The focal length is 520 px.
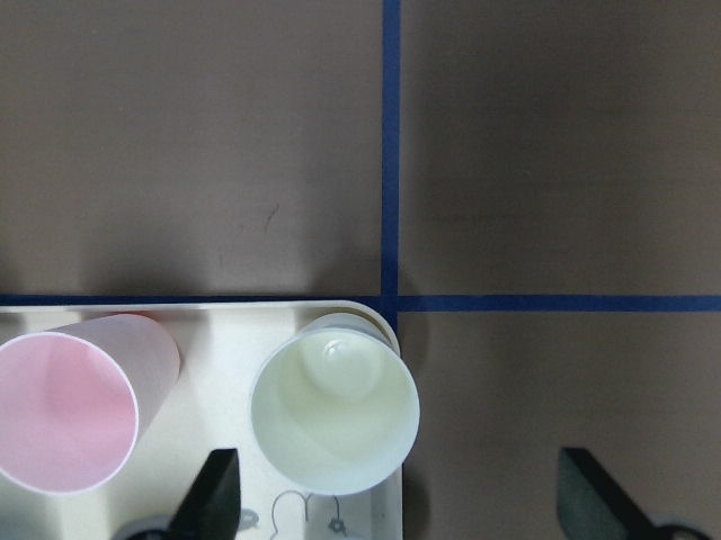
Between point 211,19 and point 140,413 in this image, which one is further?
point 211,19

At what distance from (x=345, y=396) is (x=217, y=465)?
0.614 ft

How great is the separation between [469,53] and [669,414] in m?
0.248

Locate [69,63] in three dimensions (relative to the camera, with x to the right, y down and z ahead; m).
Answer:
(-0.165, -0.118, 0.293)

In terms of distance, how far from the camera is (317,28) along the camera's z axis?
0.952 ft

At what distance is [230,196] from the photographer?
0.993ft

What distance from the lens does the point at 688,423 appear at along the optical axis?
1.053 ft

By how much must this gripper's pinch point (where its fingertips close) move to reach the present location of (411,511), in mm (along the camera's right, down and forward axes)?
(18, 94, 169)

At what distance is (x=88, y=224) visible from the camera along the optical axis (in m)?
0.305

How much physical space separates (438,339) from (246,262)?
123 millimetres

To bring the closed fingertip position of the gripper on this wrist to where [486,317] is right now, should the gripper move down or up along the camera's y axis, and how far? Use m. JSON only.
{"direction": "up", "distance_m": 0.030}

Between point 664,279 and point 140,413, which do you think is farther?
point 664,279

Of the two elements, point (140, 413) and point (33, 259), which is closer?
point (140, 413)

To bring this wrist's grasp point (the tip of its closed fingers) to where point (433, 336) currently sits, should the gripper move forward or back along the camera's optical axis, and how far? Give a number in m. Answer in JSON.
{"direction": "forward", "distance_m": 0.154}

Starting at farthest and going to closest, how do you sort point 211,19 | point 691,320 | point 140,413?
point 691,320 → point 211,19 → point 140,413

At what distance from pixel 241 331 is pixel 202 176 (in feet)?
0.307

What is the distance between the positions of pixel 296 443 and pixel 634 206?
23.2 cm

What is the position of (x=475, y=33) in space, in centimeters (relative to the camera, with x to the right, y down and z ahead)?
(6.3, -13.3, 29.1)

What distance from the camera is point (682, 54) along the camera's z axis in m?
0.292

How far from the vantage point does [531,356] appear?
0.315 metres

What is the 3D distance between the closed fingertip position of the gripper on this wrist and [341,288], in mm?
159

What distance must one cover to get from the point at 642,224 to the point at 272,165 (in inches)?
8.58

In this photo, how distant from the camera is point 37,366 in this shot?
0.260 metres

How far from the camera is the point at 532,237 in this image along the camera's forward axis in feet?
1.004

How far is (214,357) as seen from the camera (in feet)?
1.029

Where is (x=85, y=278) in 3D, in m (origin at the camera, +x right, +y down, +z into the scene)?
(-0.165, 0.004, 0.309)

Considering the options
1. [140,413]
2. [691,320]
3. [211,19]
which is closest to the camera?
[140,413]
